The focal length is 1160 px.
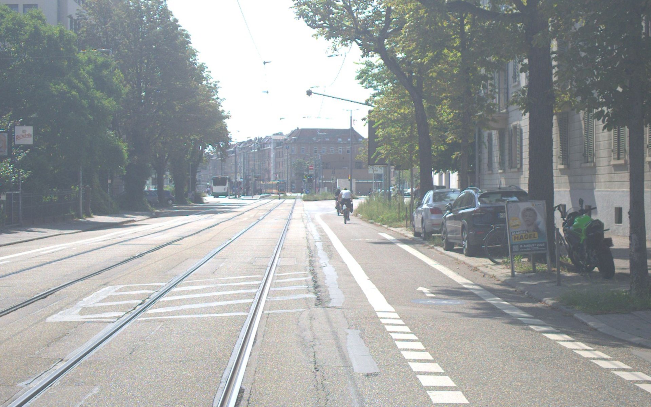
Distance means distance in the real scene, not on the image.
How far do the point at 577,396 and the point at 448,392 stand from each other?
100 cm

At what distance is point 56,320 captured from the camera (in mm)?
13239

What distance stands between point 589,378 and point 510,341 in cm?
239

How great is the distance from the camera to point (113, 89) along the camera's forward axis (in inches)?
2272

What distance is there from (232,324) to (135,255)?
1324 centimetres

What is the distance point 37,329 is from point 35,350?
5.34 feet

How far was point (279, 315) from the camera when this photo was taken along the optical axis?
1401cm

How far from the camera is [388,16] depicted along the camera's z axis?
37.5m

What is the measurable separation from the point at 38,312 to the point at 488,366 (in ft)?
20.9

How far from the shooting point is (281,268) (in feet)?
72.8

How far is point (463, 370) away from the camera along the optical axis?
9854 millimetres

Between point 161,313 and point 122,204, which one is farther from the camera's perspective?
point 122,204

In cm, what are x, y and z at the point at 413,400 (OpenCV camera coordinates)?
(66, 145, 843)

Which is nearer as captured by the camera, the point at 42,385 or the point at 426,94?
the point at 42,385

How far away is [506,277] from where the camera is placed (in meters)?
20.3

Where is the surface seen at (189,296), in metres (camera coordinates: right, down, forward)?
(-1.87, 1.34, 16.19)

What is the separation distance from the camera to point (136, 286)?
17872mm

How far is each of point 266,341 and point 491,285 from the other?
8.16 m

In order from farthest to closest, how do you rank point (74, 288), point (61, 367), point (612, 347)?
point (74, 288) → point (612, 347) → point (61, 367)

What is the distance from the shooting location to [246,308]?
47.9ft

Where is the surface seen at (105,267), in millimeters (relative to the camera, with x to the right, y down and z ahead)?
(-4144, 1276, 22087)

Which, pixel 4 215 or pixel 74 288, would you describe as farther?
pixel 4 215

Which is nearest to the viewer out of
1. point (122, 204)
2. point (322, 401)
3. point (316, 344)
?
point (322, 401)
